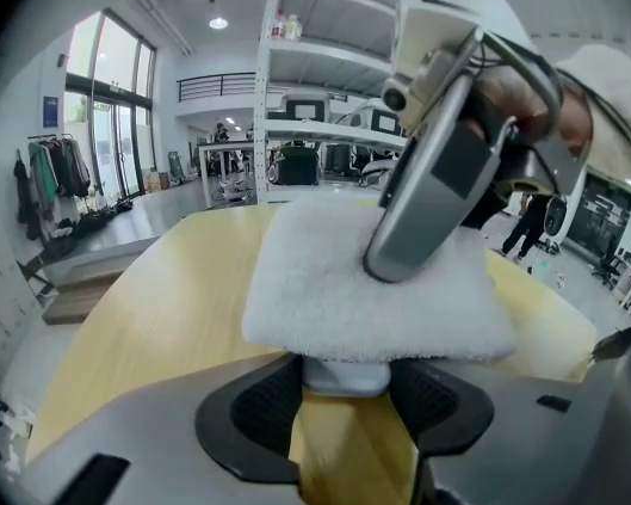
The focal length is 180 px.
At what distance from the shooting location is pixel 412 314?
96mm

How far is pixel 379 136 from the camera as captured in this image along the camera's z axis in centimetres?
90.5

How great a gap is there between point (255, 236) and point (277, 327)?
0.709 feet

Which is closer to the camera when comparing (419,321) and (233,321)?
(419,321)

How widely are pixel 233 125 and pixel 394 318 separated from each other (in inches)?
314.66

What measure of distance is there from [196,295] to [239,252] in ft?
0.298

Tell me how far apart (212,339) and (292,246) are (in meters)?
0.095

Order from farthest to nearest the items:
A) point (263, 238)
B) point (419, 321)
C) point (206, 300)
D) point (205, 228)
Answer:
point (205, 228) → point (263, 238) → point (206, 300) → point (419, 321)

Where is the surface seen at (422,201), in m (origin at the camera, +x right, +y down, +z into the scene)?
(0.051, -0.026, 0.076)

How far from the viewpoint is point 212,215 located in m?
0.428

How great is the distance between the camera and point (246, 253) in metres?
0.242

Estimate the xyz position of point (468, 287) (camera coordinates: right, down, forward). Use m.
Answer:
(0.100, 0.022, 0.092)

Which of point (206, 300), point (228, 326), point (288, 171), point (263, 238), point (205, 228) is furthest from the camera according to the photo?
point (288, 171)

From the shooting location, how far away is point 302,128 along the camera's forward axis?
0.811 metres

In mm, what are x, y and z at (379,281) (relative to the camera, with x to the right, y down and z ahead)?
(38, 17, 100)

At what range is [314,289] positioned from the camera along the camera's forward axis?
10.3 centimetres

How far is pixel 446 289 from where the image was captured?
9.4 cm

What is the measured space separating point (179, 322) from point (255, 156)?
89.3 cm

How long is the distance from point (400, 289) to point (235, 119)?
8.001m

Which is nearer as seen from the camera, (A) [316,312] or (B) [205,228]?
(A) [316,312]

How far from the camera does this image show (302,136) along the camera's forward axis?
116.2 cm

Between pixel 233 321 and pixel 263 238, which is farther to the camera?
pixel 263 238

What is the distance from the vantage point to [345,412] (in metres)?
0.078
